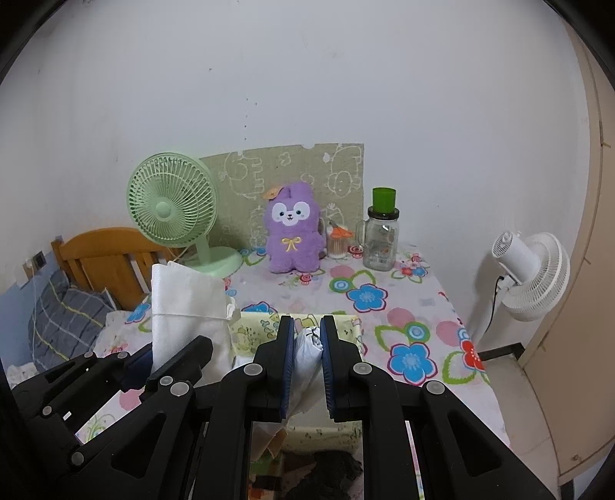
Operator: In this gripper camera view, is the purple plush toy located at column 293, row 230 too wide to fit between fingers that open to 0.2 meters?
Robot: no
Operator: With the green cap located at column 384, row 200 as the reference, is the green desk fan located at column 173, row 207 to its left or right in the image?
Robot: left
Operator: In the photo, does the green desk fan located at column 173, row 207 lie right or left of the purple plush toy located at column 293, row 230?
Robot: left
